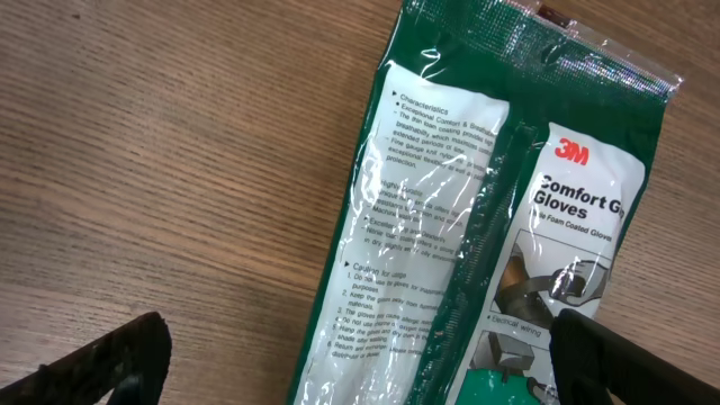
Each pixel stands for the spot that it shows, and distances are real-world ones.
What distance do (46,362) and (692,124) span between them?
1.015ft

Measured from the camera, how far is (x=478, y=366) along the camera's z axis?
0.162m

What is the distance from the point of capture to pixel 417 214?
0.480 ft

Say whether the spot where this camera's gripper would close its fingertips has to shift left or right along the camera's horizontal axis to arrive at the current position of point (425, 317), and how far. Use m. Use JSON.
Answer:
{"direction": "right", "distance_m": 0.028}

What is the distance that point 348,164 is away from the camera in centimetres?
15.2

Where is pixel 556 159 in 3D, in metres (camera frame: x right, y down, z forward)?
(0.083, -0.019, 0.154)

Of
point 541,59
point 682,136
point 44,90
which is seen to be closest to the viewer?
point 44,90

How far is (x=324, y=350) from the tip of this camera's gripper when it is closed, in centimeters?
5.5

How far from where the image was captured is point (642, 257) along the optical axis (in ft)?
0.610

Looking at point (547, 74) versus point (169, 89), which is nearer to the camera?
point (169, 89)

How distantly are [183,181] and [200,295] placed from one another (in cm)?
4.6

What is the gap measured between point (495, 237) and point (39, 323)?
183 millimetres

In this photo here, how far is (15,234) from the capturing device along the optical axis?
0.132 metres

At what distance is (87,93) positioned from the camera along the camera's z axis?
0.132 metres

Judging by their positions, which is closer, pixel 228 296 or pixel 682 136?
pixel 228 296

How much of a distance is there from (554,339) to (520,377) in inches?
3.50

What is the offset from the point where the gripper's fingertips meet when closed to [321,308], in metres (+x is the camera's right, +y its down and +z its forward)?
(-0.015, 0.008, 0.047)

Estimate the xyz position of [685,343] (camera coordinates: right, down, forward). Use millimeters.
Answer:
(177, 77, 197)

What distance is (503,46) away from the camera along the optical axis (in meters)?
0.153

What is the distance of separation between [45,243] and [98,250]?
0.058ft

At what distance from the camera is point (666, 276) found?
7.48 inches

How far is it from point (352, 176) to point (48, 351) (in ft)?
0.443

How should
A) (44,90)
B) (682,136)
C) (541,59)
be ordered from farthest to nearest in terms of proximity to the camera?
1. (682,136)
2. (541,59)
3. (44,90)

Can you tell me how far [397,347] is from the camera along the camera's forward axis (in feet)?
0.501

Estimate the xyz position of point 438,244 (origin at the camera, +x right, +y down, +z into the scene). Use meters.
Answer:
(0.031, 0.017, 0.150)

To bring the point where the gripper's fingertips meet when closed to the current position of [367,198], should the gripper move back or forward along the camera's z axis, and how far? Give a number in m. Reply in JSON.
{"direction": "forward", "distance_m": 0.046}
